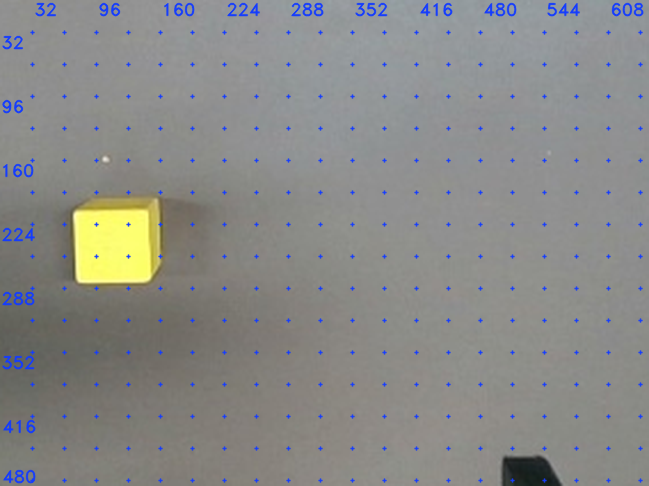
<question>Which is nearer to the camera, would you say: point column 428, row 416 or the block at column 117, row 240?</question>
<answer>the block at column 117, row 240</answer>
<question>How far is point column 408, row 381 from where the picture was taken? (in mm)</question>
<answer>649 millimetres</answer>
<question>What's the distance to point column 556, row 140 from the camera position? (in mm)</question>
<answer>615 millimetres</answer>
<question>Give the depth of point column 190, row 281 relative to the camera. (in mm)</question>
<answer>628 millimetres</answer>
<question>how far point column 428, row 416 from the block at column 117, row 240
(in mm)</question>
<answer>258 millimetres</answer>
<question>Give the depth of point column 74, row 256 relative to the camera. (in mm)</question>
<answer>622 millimetres</answer>
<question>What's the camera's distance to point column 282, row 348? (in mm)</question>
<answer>640 millimetres</answer>
